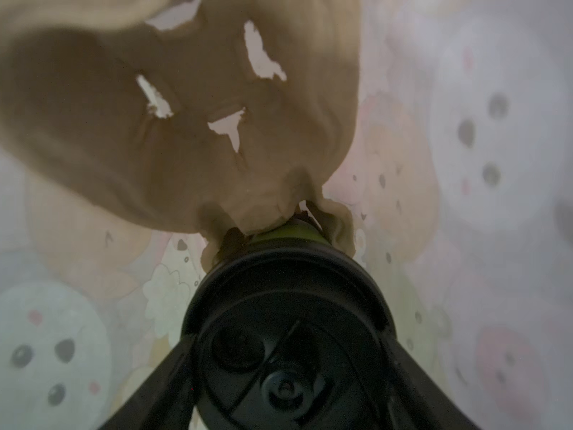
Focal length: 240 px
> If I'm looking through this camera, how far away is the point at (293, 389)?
0.072 m
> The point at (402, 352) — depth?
0.071 m
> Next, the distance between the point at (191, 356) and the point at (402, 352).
0.062 m
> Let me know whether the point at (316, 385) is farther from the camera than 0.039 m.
yes
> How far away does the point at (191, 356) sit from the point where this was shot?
0.071 m
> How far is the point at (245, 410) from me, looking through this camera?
0.075 m
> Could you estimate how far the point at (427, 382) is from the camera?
0.060 m
